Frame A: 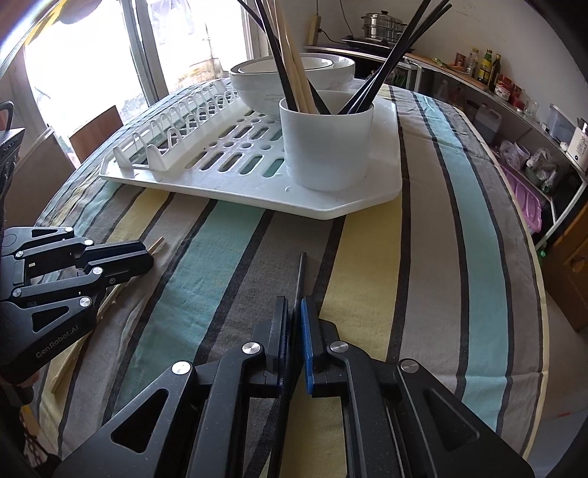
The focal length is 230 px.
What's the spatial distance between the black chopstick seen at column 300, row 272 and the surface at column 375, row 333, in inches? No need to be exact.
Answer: 2in
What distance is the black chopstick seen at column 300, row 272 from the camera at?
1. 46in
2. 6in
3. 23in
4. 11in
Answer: 2
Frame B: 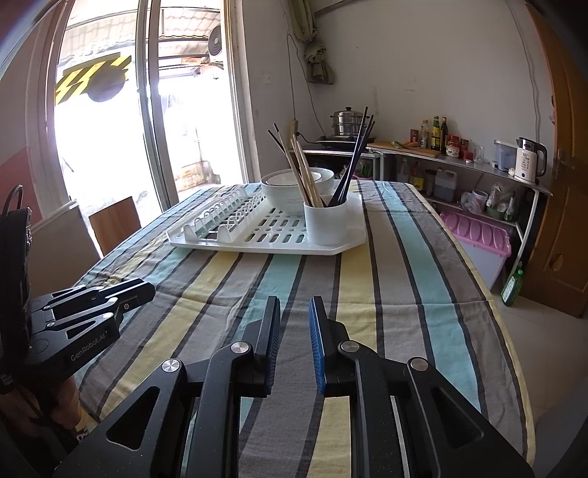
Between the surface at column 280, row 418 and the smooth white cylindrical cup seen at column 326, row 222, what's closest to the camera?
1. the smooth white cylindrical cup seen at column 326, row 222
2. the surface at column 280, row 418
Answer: 2
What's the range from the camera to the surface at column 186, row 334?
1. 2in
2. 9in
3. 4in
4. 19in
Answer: 2
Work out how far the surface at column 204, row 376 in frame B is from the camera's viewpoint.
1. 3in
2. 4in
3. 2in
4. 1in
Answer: 1
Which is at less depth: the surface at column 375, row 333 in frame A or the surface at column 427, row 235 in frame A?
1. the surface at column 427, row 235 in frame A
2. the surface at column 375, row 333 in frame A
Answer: 2
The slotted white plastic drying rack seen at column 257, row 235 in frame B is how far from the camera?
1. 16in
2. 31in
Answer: 1
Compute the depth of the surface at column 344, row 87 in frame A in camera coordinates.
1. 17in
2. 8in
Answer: 2
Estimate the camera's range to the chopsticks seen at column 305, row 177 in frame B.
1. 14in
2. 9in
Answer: 1
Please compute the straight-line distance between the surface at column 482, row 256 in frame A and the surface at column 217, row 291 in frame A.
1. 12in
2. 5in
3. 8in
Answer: 3
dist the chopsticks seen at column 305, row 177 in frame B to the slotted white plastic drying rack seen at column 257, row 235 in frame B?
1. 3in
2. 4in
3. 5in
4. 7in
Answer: 3
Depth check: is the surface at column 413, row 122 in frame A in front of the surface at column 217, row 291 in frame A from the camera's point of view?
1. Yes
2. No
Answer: 2
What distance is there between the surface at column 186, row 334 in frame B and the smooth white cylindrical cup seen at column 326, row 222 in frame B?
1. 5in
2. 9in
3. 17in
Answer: 2
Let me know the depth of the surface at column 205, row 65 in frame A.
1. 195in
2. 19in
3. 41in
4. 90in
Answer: 4
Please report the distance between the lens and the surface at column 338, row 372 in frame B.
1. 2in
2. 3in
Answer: 2
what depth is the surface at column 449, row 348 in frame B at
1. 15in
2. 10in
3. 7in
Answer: 3
